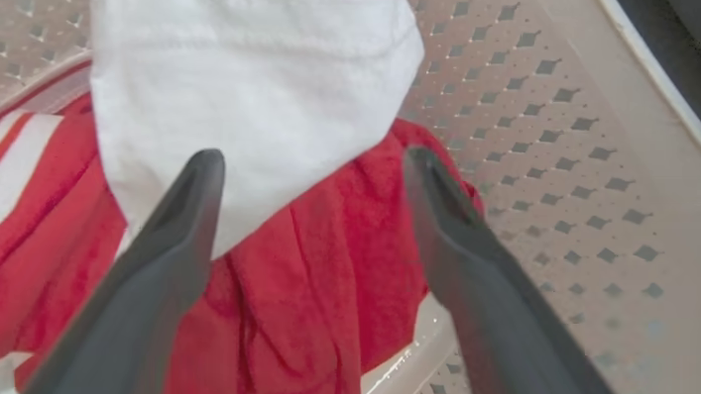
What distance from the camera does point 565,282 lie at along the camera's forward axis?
0.214m

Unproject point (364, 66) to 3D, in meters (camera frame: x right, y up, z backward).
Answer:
(0.004, 0.038, -0.138)

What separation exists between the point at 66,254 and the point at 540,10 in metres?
0.188

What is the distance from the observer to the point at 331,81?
5.49 inches

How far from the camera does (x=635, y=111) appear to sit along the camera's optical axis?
0.171 meters

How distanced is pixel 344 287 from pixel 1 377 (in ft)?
0.487

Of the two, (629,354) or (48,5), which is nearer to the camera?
(48,5)

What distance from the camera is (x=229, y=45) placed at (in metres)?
0.136

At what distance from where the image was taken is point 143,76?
138mm

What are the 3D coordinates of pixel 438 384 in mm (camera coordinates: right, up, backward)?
(39, -83, -230)

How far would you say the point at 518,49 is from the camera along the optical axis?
0.628 feet

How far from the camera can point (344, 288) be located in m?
0.199

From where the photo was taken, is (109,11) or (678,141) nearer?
(109,11)

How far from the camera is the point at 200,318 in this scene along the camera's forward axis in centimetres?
18.7

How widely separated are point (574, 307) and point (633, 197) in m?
0.052

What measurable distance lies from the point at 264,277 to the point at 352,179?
5.3cm

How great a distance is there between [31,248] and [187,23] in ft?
0.289

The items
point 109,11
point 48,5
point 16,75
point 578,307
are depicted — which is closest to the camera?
point 109,11

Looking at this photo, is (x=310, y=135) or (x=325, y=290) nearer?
(x=310, y=135)

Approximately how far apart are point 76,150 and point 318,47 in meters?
0.091

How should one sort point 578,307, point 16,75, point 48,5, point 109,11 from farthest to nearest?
point 578,307 → point 16,75 → point 48,5 → point 109,11

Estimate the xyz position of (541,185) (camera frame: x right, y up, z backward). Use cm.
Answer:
(8.4, 0.6, -21.6)

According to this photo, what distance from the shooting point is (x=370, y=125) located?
0.482ft
